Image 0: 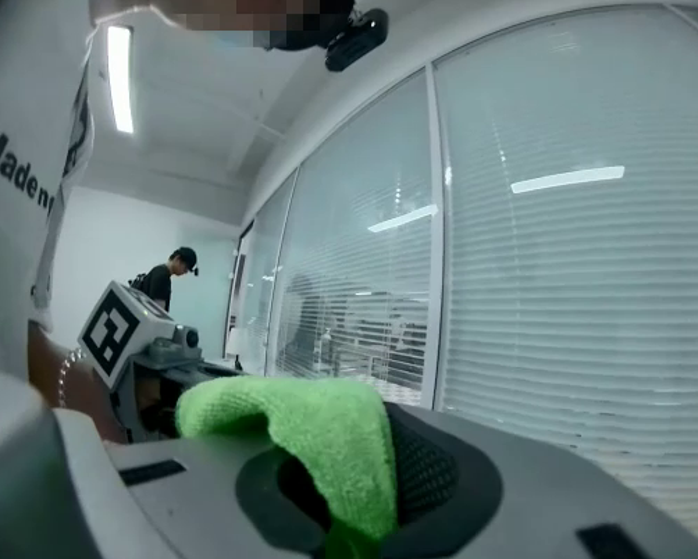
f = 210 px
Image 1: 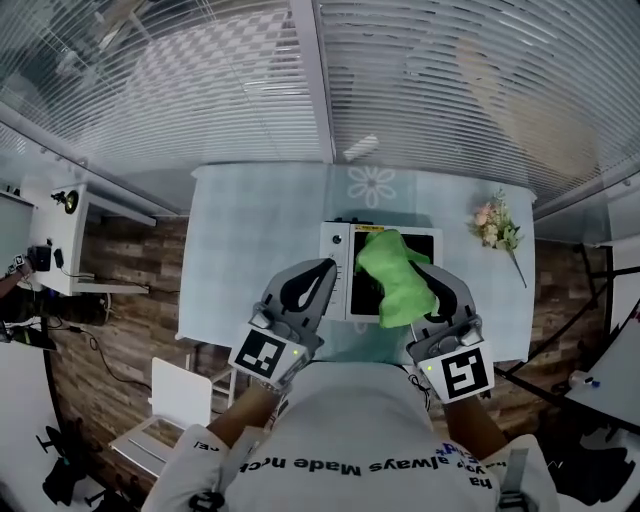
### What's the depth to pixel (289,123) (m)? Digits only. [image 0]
2.22

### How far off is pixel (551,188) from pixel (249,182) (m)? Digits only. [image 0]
3.84

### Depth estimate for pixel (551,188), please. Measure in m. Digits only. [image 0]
0.32

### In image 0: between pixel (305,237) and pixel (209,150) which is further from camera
pixel (209,150)

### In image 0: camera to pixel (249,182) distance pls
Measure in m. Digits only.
3.24

